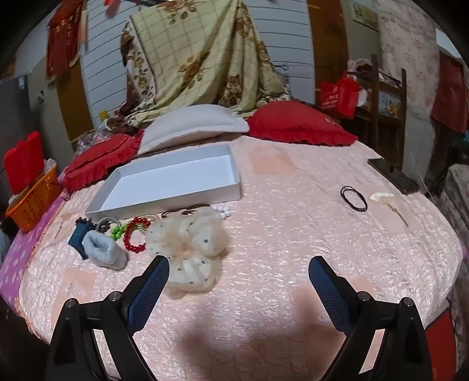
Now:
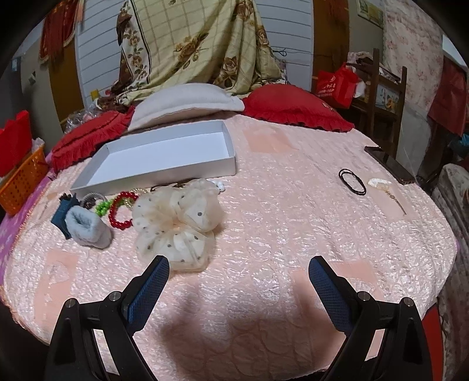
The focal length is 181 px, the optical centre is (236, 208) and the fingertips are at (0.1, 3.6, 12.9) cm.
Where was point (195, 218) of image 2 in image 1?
[202, 245]
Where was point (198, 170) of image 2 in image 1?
[205, 196]
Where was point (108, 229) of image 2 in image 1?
[123, 252]
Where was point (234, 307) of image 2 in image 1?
[237, 323]
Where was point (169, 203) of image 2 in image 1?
[179, 230]
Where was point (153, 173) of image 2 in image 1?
[163, 200]
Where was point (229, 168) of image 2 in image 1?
[234, 193]
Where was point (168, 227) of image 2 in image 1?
[178, 252]
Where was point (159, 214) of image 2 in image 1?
[170, 240]
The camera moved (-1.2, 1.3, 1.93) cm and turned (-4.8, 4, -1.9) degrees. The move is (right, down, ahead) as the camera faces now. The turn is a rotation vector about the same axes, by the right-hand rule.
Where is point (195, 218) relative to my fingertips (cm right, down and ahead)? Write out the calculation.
Same point in image 1: (202, 245)
Lens distortion: small
With the camera's turn undone = (202, 245) rotated by (4.8, -4, 1.9) degrees = (188, 229)
Shift in y = 229 − 218 = 11 px
Pixels from centre = 229 − 208 = 21 px
Depth = (focal length × move down − pixels from centre × move ahead) ÷ shift = (181 × 1.3 − 21 × 1.93) ÷ 11 = (235.3 − 40.53) ÷ 11 = 194.77 ÷ 11 = 17.7 cm
Right of the camera = (x − centre x) × depth ÷ focal length = (195 − 236) × 17.7 ÷ 181 = -4.0 cm
Down from the camera = (y − centre y) × depth ÷ focal length = (218 − 208) × 17.7 ÷ 181 = 1.0 cm
From the fingertips = (right, down, depth) − fingertips = (-4.0, 1.0, 17.7) − (0.1, 3.6, 12.9) = (-4.1, -2.6, 4.8) cm
Between the fingers? no
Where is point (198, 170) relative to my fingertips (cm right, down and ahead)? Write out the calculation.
Same point in image 1: (205, 196)
Lens distortion: small
With the camera's turn undone = (205, 196) rotated by (4.8, -4, 1.9) degrees = (192, 179)
Shift in y = 179 − 170 = 9 px, too small to triangulate
Estimated depth ≈ 27.2 cm
Right of the camera = (x − centre x) × depth ÷ focal length = (198 − 236) × 27.2 ÷ 181 = -5.7 cm
Down from the camera = (y − centre y) × depth ÷ focal length = (170 − 208) × 27.2 ÷ 181 = -5.7 cm
From the fingertips = (right, down, depth) − fingertips = (-5.7, -5.7, 27.2) − (0.1, 3.6, 12.9) = (-5.8, -9.3, 14.3) cm
Between the fingers? no
